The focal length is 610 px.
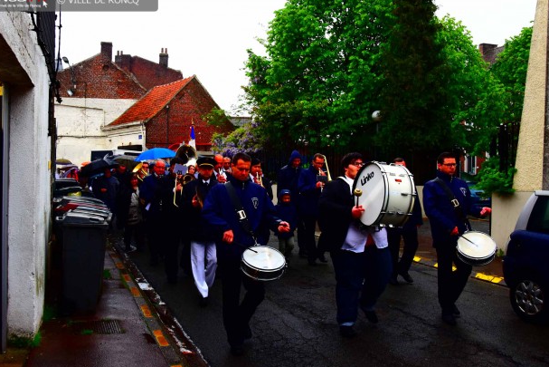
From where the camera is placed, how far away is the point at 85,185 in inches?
690

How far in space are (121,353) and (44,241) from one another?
2129 millimetres

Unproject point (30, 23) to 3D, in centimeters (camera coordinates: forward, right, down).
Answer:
(575, -231, -151)

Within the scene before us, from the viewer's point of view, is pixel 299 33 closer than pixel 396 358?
No

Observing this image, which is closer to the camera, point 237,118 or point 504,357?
point 504,357

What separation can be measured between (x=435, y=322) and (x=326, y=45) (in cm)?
2287

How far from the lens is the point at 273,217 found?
6.20 m

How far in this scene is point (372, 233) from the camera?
6873 mm

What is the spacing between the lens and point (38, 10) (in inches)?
249

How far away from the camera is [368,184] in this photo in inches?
257

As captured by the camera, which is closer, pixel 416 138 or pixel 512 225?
pixel 512 225

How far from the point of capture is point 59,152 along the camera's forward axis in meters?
41.4

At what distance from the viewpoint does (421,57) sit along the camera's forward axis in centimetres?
2484

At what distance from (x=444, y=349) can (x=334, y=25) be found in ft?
81.7

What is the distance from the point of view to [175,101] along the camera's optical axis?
131ft

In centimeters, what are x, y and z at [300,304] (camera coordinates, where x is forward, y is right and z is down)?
(834, 36, 165)

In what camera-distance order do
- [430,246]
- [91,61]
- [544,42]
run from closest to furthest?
1. [544,42]
2. [430,246]
3. [91,61]

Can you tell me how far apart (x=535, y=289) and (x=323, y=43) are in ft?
74.7

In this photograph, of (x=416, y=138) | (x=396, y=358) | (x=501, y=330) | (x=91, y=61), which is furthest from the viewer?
(x=91, y=61)

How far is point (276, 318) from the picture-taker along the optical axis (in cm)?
758

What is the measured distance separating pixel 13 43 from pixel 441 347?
16.1 ft

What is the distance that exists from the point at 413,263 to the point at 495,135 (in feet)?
12.0

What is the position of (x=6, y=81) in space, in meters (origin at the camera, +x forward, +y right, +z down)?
(5.54, -2.44, -0.93)
